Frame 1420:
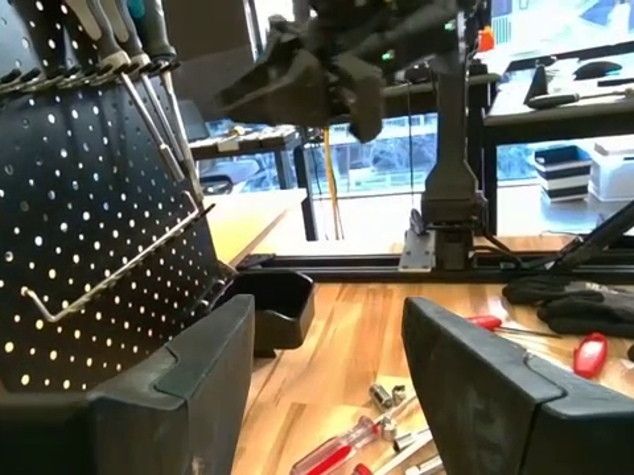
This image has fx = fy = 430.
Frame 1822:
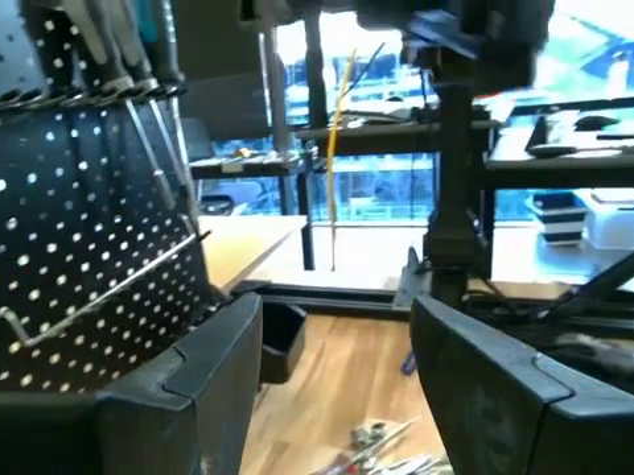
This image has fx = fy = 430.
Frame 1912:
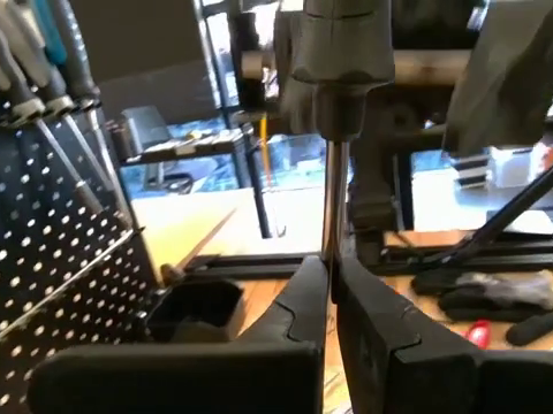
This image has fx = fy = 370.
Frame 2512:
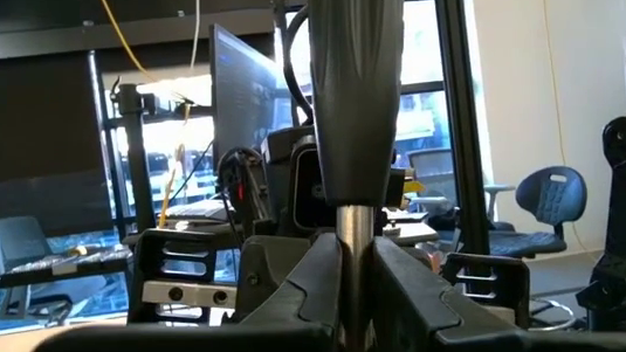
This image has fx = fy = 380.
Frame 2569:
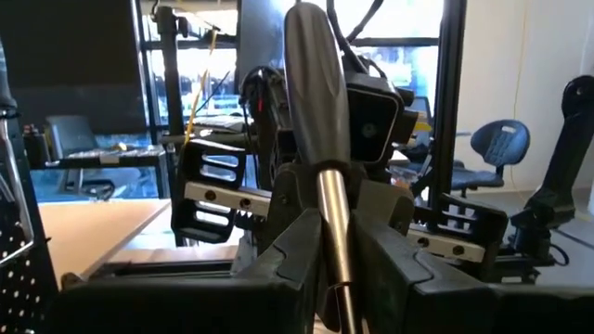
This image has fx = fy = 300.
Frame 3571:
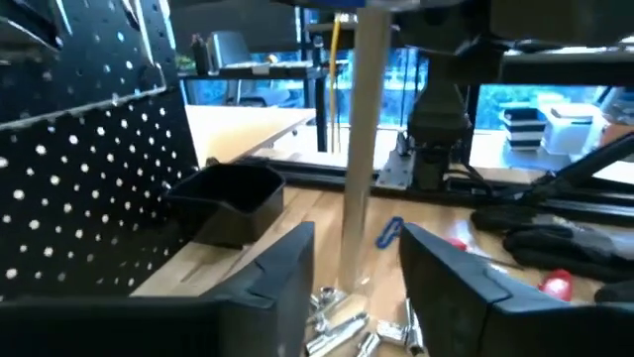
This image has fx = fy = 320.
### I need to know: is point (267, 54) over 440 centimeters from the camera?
No

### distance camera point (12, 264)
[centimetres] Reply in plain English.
It's about 23.2 centimeters away.

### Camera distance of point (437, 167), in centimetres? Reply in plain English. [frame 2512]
Roughly 293.3 centimeters.

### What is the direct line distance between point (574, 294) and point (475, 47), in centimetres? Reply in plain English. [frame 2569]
Estimated: 324.1 centimeters.

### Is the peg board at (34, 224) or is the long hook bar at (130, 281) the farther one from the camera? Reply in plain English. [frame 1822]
The long hook bar is the farther one.

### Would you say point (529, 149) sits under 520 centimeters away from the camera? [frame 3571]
Yes

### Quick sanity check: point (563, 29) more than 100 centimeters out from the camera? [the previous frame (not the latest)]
Yes

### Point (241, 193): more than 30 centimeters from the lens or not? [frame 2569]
No

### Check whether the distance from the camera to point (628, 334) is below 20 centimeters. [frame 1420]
No

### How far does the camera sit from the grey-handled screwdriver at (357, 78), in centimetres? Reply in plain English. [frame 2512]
The camera is 9.7 centimeters from the grey-handled screwdriver at (357, 78).

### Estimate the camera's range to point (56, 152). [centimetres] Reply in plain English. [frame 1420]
Maybe 29.5 centimeters.

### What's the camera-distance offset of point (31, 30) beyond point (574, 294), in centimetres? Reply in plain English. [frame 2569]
Roughly 242.5 centimeters farther from the camera.

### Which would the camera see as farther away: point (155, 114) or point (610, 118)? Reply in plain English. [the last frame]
Point (610, 118).

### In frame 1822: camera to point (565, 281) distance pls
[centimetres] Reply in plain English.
It's roughly 76.5 centimeters from the lens.

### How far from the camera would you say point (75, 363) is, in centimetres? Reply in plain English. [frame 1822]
About 31.2 centimeters from the camera.

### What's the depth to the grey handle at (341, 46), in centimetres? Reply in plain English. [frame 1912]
9.1 centimeters from the camera.

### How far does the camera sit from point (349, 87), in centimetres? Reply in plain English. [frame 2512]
Looks like 9.7 centimeters.

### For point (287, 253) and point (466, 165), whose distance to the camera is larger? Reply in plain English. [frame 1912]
Point (466, 165) is further.

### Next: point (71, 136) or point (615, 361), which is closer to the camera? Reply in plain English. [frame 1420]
The nearer one is point (71, 136).

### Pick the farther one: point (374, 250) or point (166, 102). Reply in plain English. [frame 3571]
Probably point (374, 250).

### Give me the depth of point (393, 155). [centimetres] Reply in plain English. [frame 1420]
It's about 345.1 centimeters away.

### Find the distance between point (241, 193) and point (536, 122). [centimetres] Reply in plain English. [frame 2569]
Roughly 347.4 centimeters in a straight line.

